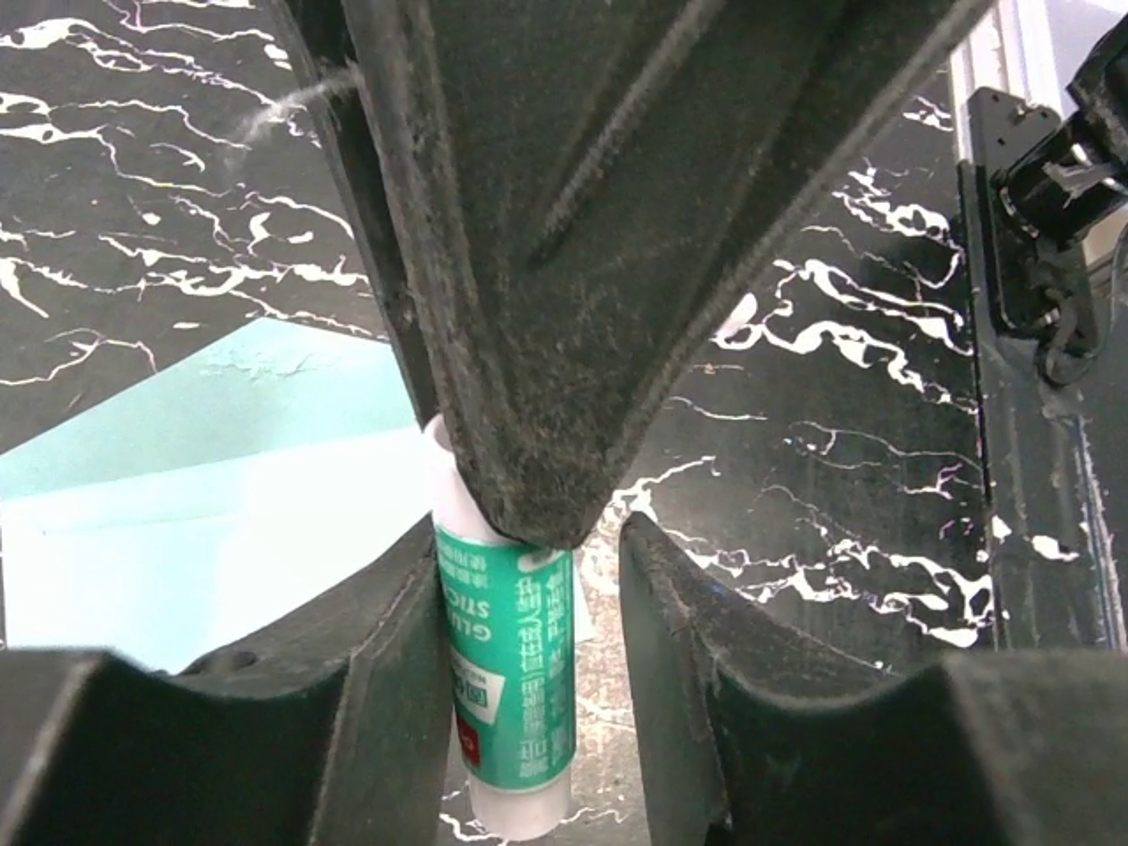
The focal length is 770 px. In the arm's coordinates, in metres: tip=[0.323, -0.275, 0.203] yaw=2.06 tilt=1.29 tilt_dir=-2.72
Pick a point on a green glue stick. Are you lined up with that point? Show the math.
Green glue stick: at (512, 670)
Spot straight below the gripper: (541, 520)
Error right in the picture ≈ -0.011 m
Error up in the picture ≈ -0.031 m
Picture right, in the arm's axes = (cos(yaw), sin(yaw)) = (cos(2.06), sin(2.06)) = (-0.470, 0.883)
Picture up, in the arm's axes = (-sin(yaw), cos(yaw)) = (-0.883, -0.470)
Move = error right × picture right + error up × picture up = -0.011 × (-0.470, 0.883) + (-0.031) × (-0.883, -0.470) = (0.033, 0.005) m
New position = tip + move = (0.323, -0.275) + (0.033, 0.005) = (0.356, -0.270) m
Distance to move = √(0.033² + 0.005²) = 0.033 m
Lined up (within 0.02 m)? 0.033 ≥ 0.02, so no
